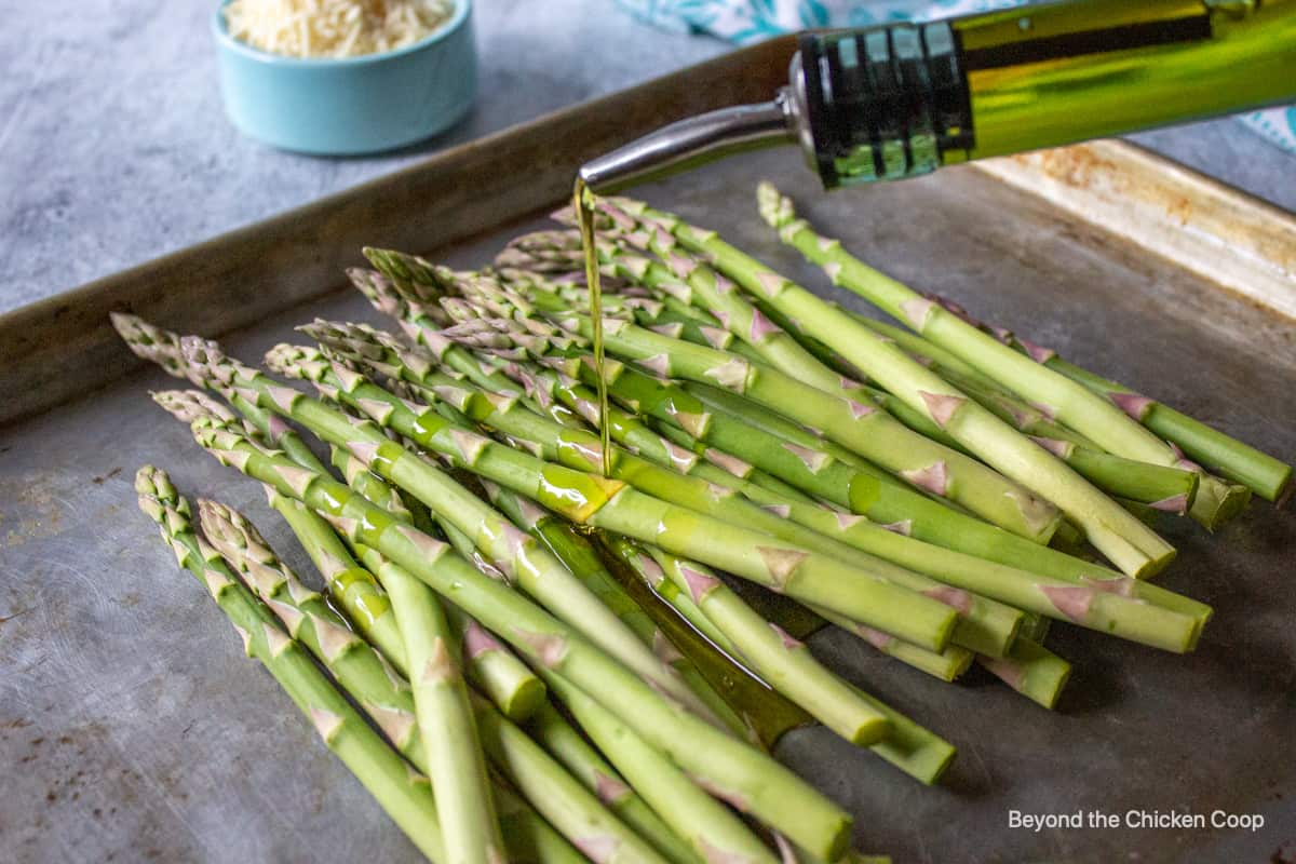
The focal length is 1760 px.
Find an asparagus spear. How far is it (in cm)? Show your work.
Position in the image: (1028, 590)
Edge pixels: (613, 388), (1193, 636)
Size in the image = sqrt((1193 - 613)**2 + (636 - 388)**2) = 631 px
Real size ~ 13.8 cm
Distance from the camera = focal length * real size / size in the image = 1760 * 13.8 / 631 = 38.5 cm
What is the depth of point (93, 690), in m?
0.406
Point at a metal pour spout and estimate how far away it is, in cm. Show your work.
Position in the image: (692, 144)
Edge pixels: (581, 177), (793, 112)
Size in the image = sqrt((793 - 581)**2 + (177 - 112)**2) = 222 px
Real size ~ 4.7 cm
Distance from the camera = focal length * real size / size in the image = 1760 * 4.7 / 222 = 37.3 cm
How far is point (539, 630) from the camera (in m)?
0.379
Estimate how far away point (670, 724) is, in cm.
36.2
